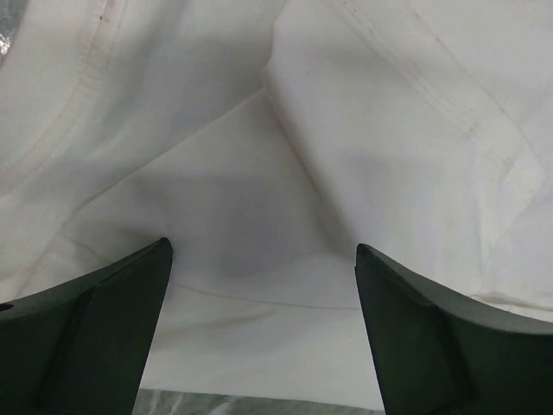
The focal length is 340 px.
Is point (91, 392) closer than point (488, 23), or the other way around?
point (91, 392)

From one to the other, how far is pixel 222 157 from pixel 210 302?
0.244 feet

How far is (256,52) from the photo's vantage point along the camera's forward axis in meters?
0.14

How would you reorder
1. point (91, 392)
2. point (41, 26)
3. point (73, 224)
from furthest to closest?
point (73, 224)
point (41, 26)
point (91, 392)

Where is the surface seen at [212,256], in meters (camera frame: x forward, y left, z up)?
(0.164, 0.031, -0.023)

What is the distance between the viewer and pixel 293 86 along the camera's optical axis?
14.8cm

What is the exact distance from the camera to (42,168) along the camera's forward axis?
0.426ft

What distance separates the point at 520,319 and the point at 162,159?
13.0 cm

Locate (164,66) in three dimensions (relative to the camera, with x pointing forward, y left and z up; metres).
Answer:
(0.130, 0.043, 0.056)

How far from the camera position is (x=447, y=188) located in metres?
0.19

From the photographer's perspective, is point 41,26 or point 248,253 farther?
point 248,253

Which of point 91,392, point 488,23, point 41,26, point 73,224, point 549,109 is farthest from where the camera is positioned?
point 549,109

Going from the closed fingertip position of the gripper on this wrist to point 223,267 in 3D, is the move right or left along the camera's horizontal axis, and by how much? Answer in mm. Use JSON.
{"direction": "left", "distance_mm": 20}

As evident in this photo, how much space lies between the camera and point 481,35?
166 mm

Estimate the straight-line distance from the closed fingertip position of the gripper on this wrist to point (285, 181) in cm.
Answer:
3.5

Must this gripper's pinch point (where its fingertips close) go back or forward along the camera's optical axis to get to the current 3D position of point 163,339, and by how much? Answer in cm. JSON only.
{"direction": "forward", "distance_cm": 2.2}

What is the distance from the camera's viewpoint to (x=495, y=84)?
178 mm

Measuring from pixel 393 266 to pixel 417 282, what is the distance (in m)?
0.01

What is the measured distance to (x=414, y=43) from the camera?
15.7cm

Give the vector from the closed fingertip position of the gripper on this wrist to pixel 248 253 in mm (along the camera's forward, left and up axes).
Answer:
(20, 7, -4)

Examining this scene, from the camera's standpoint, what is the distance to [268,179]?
15.9 cm

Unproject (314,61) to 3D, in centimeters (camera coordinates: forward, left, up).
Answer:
(14.6, -1.7, 6.4)

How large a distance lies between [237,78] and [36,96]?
0.244 ft

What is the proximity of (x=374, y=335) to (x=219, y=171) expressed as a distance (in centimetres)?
9.2

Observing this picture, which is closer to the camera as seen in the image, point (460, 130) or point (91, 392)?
point (91, 392)

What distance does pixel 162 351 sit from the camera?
0.17 meters

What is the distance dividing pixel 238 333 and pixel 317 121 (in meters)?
0.12
